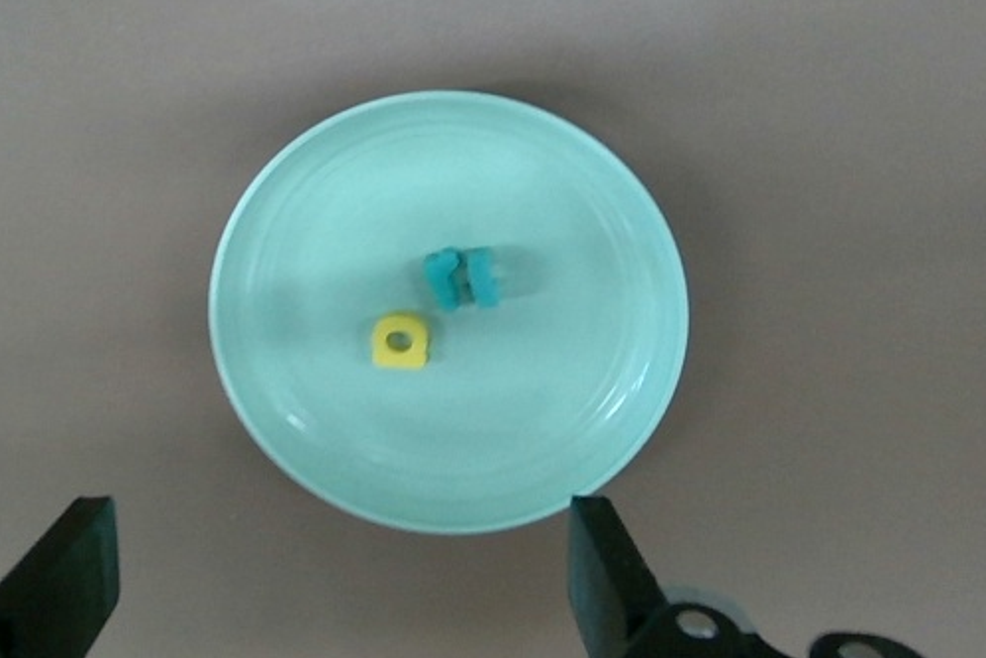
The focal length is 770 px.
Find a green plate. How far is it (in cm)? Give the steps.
Position in the image: (331, 195)
Edges: (208, 313), (688, 313)
Span in pixels = 688 - 208 = 480 px
Actual span ~ 19.7 cm
Distance = focal length * actual span / span in pixels = 770 * 19.7 / 480 = 31.6 cm
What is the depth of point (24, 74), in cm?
33.2
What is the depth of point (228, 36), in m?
0.320
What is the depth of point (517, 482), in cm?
34.8
